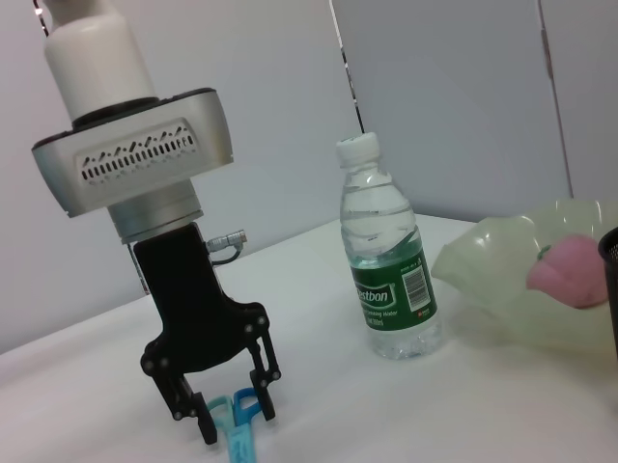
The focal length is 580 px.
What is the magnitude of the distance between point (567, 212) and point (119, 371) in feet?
1.531

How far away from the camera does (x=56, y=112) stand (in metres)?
0.785

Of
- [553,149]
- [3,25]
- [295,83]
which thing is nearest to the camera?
[553,149]

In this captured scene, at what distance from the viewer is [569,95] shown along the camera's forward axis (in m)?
0.577

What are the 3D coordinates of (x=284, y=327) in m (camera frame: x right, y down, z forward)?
(-0.032, 0.097, 0.598)

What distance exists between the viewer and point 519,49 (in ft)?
2.000

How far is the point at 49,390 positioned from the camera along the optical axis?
2.005ft

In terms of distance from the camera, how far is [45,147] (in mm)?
312

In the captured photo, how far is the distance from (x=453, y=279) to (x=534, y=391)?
114mm

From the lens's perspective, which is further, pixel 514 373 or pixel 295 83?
pixel 295 83

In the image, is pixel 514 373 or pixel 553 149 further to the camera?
pixel 553 149

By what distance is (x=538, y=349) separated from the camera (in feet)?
1.412

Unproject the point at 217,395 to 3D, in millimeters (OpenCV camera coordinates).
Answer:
(-83, 139, 498)

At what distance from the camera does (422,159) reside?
33.23 inches

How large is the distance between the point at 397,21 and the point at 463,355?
0.491 metres

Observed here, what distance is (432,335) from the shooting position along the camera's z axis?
0.465 metres

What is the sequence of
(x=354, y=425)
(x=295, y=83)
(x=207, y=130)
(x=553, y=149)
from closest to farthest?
(x=207, y=130) → (x=354, y=425) → (x=553, y=149) → (x=295, y=83)

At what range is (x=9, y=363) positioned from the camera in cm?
73.0

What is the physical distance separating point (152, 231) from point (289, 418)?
18.0 cm

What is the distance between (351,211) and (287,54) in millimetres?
518

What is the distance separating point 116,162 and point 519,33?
0.457 metres

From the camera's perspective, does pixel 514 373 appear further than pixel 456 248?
No

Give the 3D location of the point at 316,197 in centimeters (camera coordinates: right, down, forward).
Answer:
(0.1, -5.8, 95.1)
